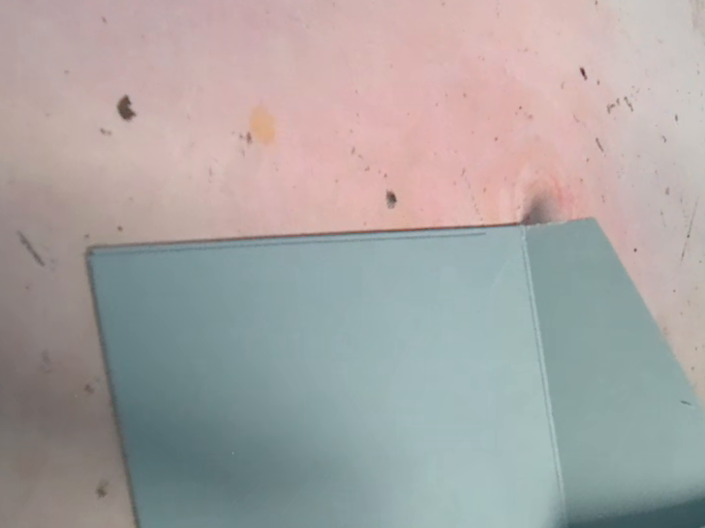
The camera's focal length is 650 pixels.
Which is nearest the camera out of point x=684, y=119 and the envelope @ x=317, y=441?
the envelope @ x=317, y=441

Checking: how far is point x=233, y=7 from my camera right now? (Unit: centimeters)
~12.9 cm

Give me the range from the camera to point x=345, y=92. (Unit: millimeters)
~143 mm

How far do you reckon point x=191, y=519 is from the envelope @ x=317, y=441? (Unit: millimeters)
~28 mm

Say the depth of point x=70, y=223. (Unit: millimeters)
~102 mm

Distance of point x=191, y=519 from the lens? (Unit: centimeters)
~10.3 cm

